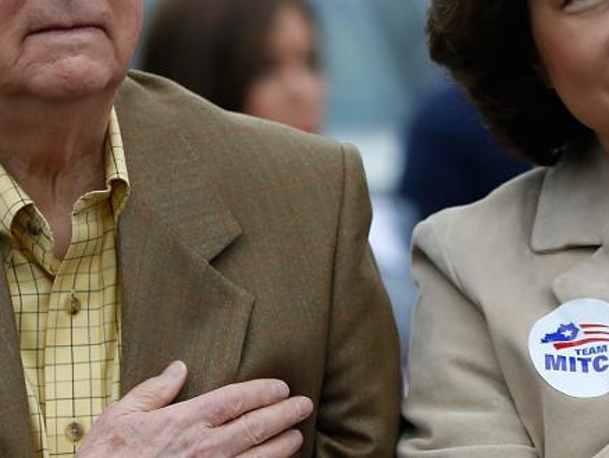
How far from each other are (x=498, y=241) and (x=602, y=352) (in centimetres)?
29

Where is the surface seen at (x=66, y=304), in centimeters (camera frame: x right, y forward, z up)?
(-37, 326, -11)

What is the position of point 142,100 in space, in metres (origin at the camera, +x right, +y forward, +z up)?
(-0.27, 3.49, 0.21)

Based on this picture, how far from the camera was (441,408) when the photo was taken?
3.25 m

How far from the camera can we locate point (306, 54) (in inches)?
220

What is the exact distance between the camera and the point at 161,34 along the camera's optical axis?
5.62m

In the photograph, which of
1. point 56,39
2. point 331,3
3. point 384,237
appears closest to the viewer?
point 56,39

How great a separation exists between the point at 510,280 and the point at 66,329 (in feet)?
2.29

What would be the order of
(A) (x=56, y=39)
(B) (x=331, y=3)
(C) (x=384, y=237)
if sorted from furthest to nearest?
(B) (x=331, y=3)
(C) (x=384, y=237)
(A) (x=56, y=39)

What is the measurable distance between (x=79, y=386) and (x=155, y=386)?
0.45ft

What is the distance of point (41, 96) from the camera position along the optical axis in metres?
3.20

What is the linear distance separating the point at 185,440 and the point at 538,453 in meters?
0.54

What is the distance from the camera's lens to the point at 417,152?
5885 mm

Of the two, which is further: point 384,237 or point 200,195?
point 384,237

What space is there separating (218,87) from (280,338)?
7.65 feet

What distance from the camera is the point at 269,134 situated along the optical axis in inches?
137

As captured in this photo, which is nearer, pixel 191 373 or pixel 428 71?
pixel 191 373

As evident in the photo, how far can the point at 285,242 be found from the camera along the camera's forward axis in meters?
3.33

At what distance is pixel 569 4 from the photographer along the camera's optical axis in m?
3.27

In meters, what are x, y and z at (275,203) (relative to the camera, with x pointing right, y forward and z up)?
(-0.05, 3.37, 0.04)

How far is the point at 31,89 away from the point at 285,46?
7.83ft

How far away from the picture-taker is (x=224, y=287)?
3256 millimetres
